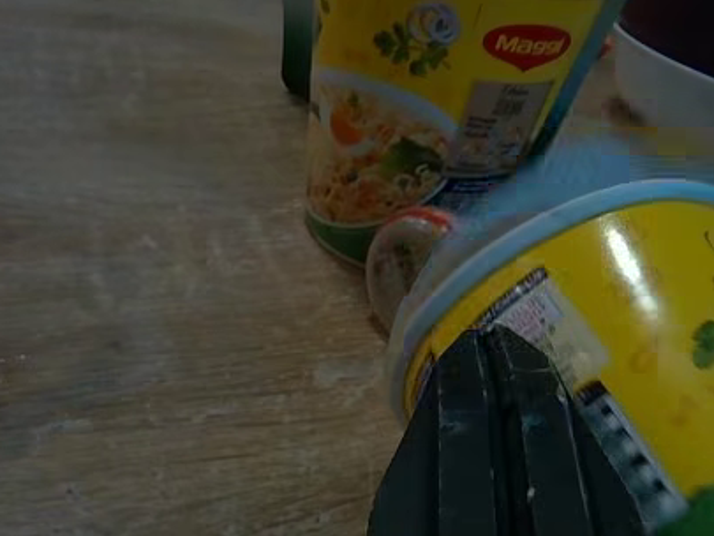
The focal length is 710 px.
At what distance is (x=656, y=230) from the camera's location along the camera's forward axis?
113 millimetres

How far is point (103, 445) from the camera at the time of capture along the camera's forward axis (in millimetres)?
172

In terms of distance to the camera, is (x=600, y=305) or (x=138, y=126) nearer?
(x=600, y=305)

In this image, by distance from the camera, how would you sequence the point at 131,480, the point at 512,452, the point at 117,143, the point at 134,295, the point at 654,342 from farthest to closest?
1. the point at 117,143
2. the point at 134,295
3. the point at 131,480
4. the point at 654,342
5. the point at 512,452

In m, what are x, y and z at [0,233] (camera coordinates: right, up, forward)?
(-0.110, 0.011, 0.228)

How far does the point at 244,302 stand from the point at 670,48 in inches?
11.34

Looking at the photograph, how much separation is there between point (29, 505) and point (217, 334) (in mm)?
68

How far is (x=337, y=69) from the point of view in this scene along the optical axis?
0.692 ft

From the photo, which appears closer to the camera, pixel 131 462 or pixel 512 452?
pixel 512 452

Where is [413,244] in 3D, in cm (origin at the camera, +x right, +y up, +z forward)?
(1.7, 0.7, 20.2)

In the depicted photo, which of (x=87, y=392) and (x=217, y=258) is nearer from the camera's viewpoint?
(x=87, y=392)

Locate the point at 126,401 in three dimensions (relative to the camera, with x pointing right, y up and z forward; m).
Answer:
(-0.058, -0.034, 0.184)

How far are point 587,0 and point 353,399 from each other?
128 mm

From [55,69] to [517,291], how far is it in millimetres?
280

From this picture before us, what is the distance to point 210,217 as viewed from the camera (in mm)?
256

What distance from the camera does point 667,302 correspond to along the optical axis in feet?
0.345

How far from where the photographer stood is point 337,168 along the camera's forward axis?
228 mm

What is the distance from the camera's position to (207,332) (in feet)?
0.684

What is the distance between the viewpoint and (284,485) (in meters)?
0.170

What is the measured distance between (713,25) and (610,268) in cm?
30.7

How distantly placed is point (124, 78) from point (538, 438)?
12.12 inches

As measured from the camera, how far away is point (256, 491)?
0.168 metres

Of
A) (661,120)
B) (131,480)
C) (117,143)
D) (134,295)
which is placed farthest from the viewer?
(661,120)
